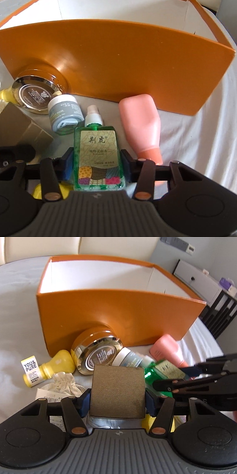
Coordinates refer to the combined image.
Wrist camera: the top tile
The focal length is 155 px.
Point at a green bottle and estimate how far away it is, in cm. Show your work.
Pixel: (97, 149)
Edge pixels: (74, 152), (119, 150)
Apparent span = sqrt((119 - 74)**2 + (152 - 150)**2) = 45 px
True span ~ 3.9 cm
Depth = focal length * true span / apparent span = 155 * 3.9 / 45 = 13.4 cm
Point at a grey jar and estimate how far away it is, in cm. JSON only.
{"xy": [65, 114], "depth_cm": 16.8}
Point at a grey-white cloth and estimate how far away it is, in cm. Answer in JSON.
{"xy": [203, 141], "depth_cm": 17.1}
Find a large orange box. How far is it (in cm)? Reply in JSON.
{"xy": [111, 54], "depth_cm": 14.5}
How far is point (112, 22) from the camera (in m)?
0.11
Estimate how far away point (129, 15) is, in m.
0.28
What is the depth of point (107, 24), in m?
0.12
